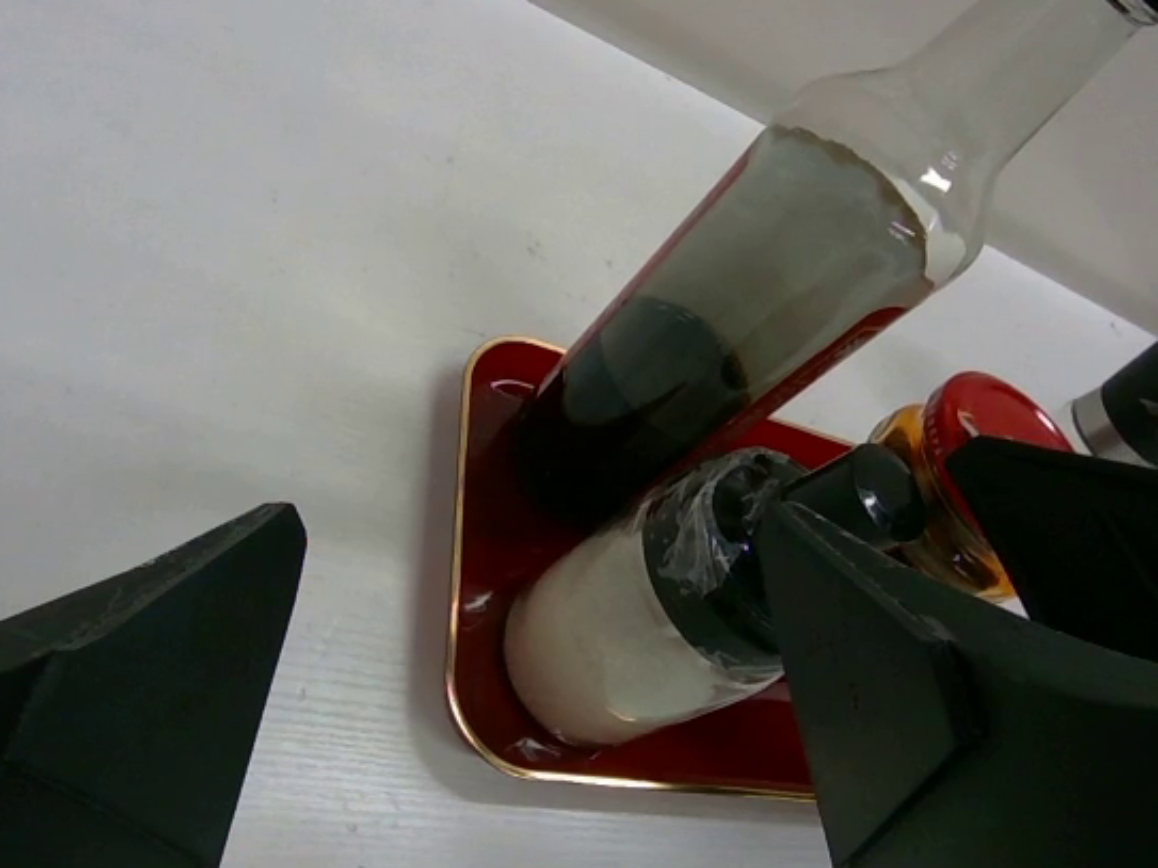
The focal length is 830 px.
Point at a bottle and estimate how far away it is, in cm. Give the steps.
Position in the image: (851, 210)
Edge pixels: (795, 105), (961, 271)
Apparent size = √((961 - 795)² + (271 - 105)²) = 235 px
True size ≈ 6.0 cm
Depth = focal length · true size / apparent size = 830 · 6.0 / 235 = 21.2 cm
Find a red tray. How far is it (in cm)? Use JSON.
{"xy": [743, 749], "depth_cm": 31.3}
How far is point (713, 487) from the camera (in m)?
0.215
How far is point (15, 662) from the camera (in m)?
0.077
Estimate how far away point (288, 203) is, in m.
0.339
